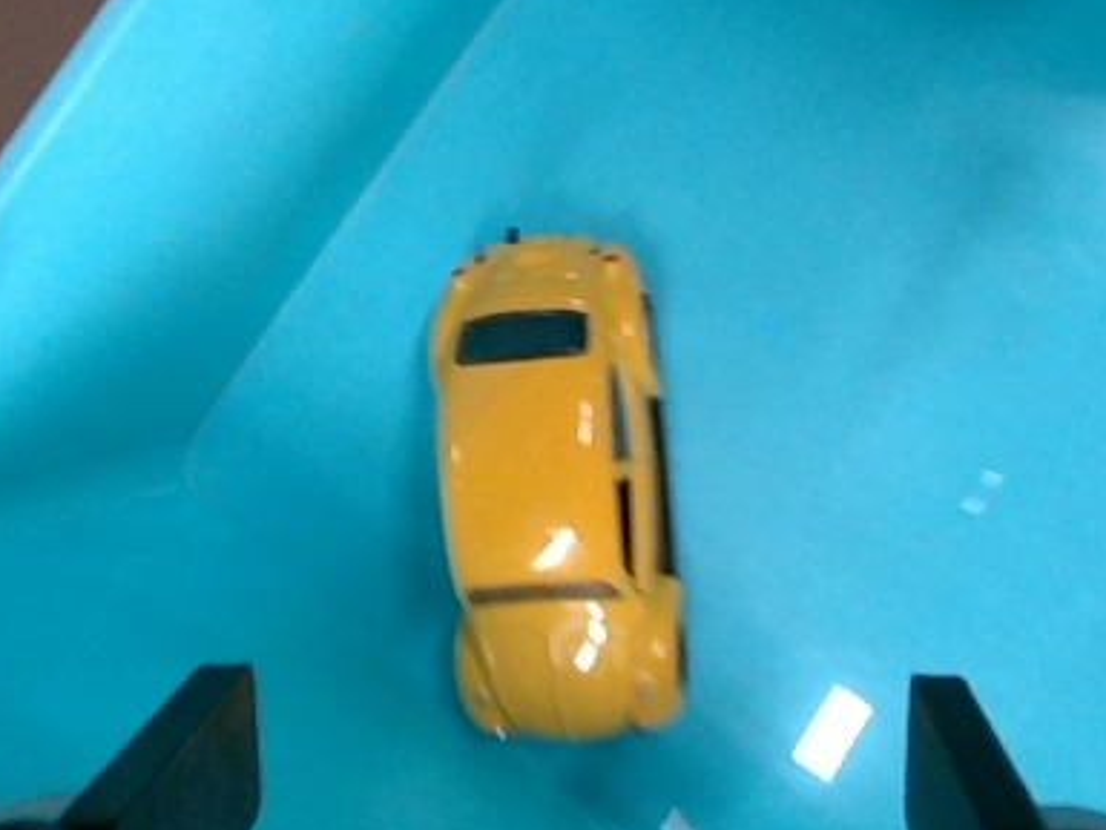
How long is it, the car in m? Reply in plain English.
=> Around 0.10 m, longest side.
